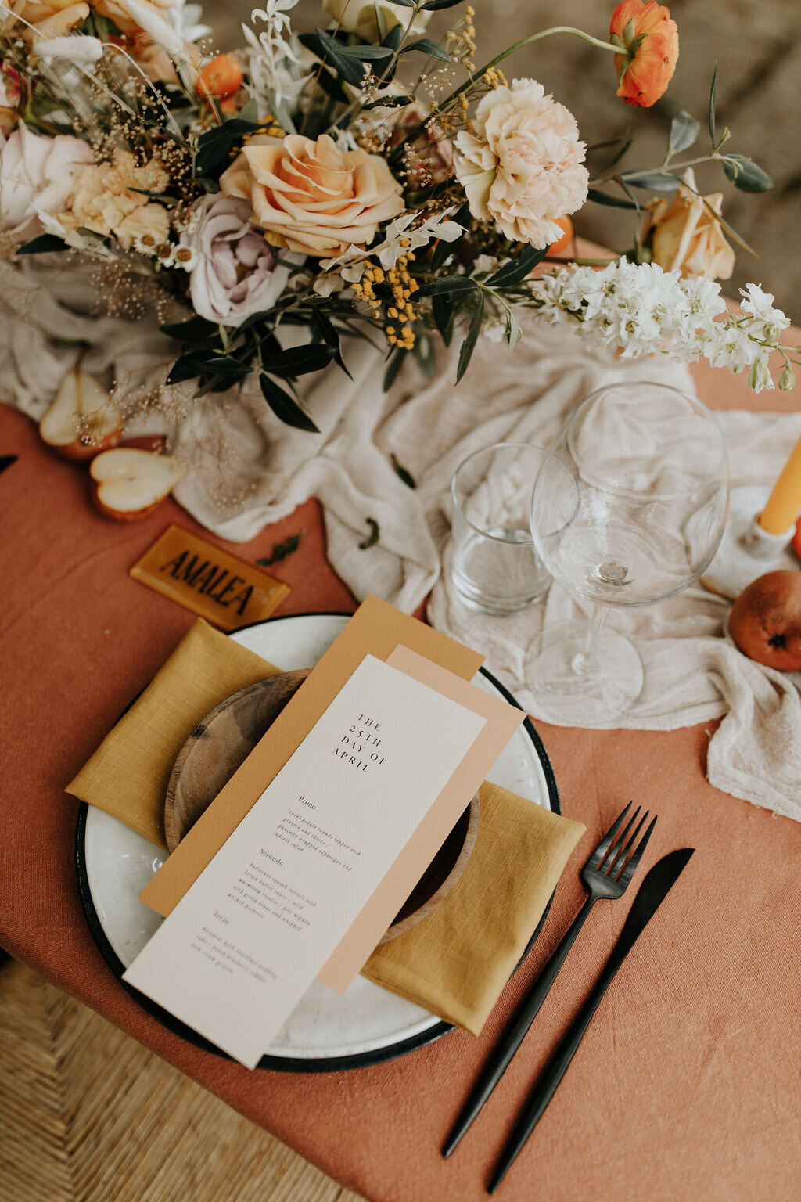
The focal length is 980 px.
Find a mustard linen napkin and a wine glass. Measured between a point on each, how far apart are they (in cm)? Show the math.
Mustard linen napkin: pixel (449, 933), depth ≈ 47.2 cm
Wine glass: pixel (621, 535), depth ≈ 54.5 cm
Gap across the image ≈ 22.1 cm
Depth gap = 54.5 - 47.2 = 7.3 cm
Distance = √(gap across the image² + depth gap²) = √(22.1² + 7.3²) = 23.3 cm
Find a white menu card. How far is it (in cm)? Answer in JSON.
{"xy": [304, 861], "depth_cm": 47.5}
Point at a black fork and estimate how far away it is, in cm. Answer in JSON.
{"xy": [598, 883], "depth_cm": 52.4}
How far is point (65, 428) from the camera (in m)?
0.675
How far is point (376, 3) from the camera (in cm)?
53.1
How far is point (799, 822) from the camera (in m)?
0.557
